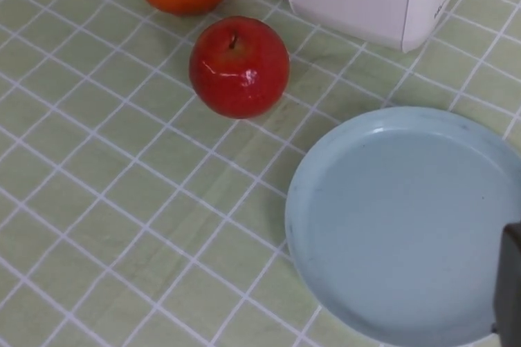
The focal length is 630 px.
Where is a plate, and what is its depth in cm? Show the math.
Position in the image: (412, 183)
Endpoints: (356, 330), (456, 115)
Size in pixels = √((456 - 356)² + (330 - 115)²) = 237 px
True size ≈ 18.4 cm
Depth = focal length · true size / size in pixels = 630 · 18.4 / 237 = 48.9 cm
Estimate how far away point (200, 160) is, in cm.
51.6
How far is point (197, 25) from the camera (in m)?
0.60
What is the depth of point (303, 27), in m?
0.59
